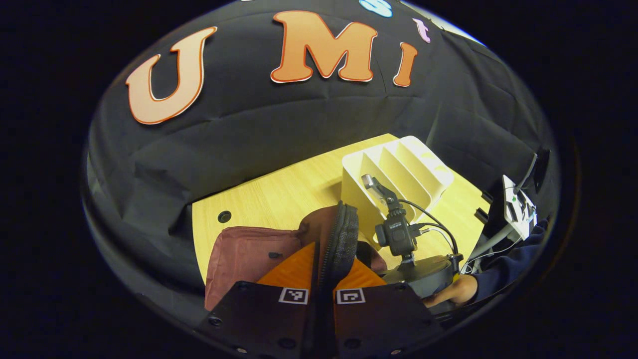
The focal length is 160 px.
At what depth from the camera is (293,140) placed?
0.561 metres

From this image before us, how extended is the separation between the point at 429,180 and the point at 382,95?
45.7 centimetres

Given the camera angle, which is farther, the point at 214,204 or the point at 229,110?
the point at 214,204

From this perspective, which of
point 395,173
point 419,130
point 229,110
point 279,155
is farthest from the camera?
point 419,130

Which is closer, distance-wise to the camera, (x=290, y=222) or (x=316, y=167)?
(x=290, y=222)

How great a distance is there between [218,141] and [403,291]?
0.534 meters

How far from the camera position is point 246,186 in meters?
0.601

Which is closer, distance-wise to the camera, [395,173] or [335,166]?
[395,173]

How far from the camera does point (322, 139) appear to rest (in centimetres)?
63.3

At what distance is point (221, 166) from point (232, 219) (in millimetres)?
214

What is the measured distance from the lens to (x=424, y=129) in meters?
1.044

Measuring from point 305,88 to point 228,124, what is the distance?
25.8cm

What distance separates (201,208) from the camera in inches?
20.58

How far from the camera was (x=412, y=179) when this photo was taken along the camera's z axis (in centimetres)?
38.9

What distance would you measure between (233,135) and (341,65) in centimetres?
42.2

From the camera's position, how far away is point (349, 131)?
67.2 centimetres

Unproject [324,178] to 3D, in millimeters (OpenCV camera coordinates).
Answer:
(26, -24, 620)

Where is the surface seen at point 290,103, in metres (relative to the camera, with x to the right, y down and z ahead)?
(-0.084, -0.278, 0.422)

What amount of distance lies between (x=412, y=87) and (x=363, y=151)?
630 millimetres

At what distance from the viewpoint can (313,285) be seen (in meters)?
0.078

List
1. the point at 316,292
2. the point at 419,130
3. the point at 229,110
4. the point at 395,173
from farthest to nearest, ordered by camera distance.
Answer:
the point at 419,130, the point at 395,173, the point at 229,110, the point at 316,292

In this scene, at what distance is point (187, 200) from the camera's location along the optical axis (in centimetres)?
49.4

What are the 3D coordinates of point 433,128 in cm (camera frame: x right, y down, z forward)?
(97.2, -53.3, 100.5)
